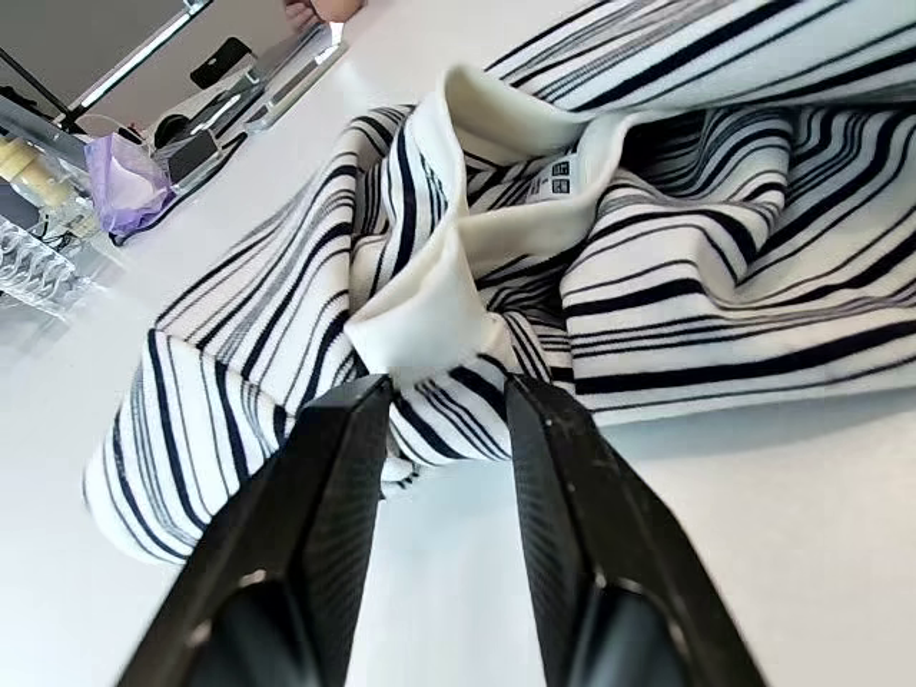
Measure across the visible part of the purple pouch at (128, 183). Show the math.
Actual span: about 9.1 cm
Opposite edges: (91, 194), (164, 173)
Span in pixels = sqrt((164 - 91)^2 + (194 - 173)^2) = 76 px
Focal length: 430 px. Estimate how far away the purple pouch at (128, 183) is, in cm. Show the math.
Distance from the camera = focal length * actual span / span in pixels = 430 * 9.1 / 76 = 51.5 cm
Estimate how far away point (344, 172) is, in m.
0.14
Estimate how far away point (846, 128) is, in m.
0.11
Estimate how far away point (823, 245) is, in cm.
10.8
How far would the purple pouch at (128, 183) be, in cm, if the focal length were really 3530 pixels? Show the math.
Distance from the camera = focal length * actual span / span in pixels = 3530 * 9.1 / 76 = 422.7 cm
